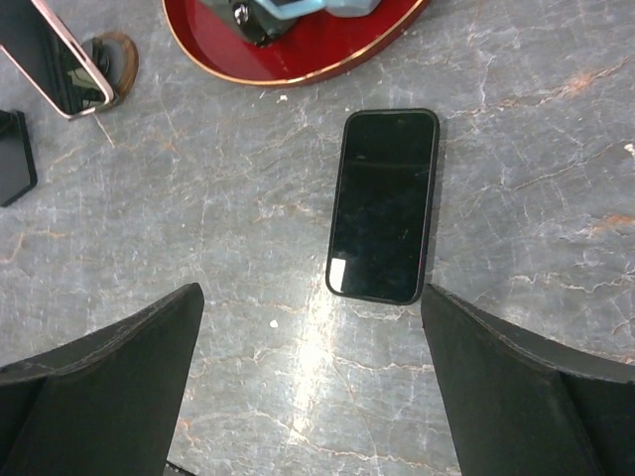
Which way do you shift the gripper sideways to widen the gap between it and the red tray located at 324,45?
left
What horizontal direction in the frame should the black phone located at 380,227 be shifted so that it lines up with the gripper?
left
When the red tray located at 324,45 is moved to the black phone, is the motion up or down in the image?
down
